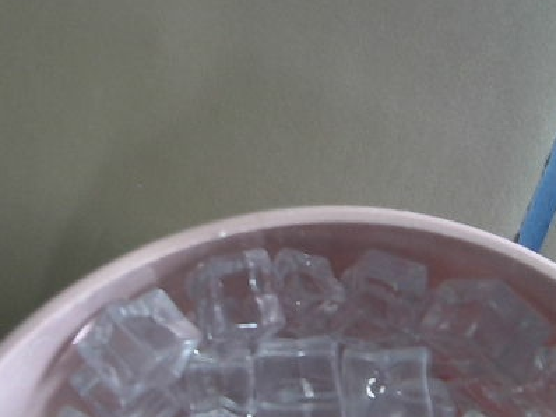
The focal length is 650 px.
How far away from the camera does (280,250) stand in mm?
196

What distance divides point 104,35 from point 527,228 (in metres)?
0.175

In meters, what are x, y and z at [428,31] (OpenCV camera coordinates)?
(0.056, -0.067, 0.242)

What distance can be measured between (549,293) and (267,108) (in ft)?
0.397

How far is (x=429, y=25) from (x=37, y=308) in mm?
180

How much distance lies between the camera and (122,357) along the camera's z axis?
0.180 meters

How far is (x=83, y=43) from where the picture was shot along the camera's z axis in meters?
0.233

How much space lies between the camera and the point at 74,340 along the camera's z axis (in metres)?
0.182

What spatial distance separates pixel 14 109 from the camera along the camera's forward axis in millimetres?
233

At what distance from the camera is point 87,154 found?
236mm

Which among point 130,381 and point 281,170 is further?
point 281,170

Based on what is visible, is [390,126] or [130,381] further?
[390,126]

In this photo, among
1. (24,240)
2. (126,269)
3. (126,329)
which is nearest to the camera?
(126,269)

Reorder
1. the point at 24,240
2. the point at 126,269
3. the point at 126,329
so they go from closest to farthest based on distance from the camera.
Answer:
the point at 126,269 → the point at 126,329 → the point at 24,240

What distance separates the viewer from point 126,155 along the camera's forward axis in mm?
237

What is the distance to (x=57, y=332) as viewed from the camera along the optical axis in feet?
0.539

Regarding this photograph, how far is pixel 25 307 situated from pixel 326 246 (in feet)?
0.390

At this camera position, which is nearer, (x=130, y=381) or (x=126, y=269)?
(x=126, y=269)

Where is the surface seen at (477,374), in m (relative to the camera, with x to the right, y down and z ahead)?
(0.057, 0.048, 0.189)

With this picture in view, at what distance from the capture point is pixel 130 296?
185 mm

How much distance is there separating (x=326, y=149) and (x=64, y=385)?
0.121 metres

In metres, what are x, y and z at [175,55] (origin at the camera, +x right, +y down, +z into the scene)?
(-0.038, -0.057, 0.236)

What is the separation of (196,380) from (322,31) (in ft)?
0.436
